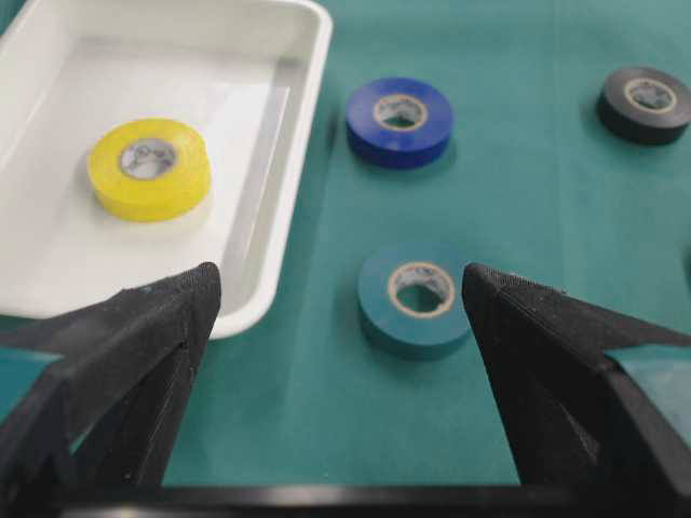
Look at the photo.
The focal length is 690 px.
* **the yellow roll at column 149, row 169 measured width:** 7.4cm
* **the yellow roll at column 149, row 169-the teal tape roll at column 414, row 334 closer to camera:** The teal tape roll
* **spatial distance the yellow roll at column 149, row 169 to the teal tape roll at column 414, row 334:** 19.8cm
